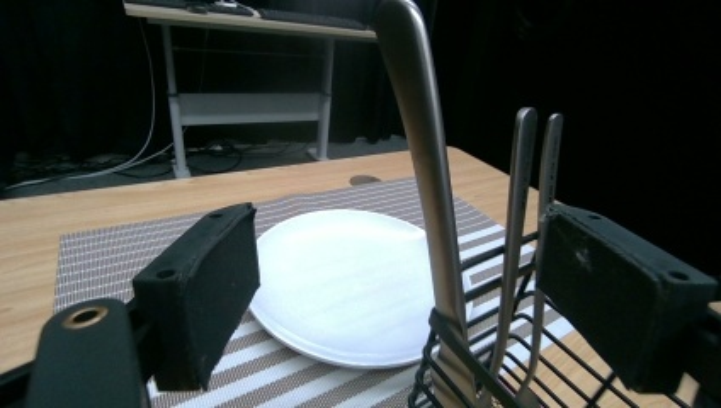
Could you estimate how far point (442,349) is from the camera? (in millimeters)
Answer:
approx. 146 millimeters
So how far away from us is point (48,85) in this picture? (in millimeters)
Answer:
approx. 1544 millimeters
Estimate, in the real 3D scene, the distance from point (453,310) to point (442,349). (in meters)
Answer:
approx. 0.023 meters
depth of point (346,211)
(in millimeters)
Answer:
approx. 411 millimeters
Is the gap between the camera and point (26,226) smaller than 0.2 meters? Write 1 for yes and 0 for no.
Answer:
0
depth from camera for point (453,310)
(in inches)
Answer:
approx. 5.2 inches
